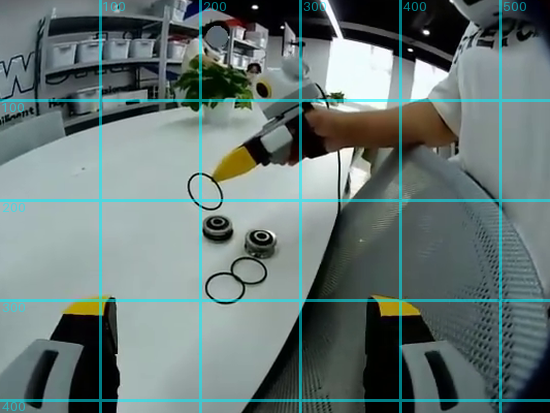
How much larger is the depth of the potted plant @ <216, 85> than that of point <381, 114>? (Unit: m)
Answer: 0.502
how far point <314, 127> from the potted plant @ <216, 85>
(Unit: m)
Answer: 0.719
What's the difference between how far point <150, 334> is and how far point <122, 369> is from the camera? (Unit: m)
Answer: 0.041
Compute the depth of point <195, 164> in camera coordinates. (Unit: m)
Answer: 0.498
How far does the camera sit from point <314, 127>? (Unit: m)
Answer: 0.270
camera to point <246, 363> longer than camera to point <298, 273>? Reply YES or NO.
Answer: NO
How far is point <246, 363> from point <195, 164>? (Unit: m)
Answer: 0.451
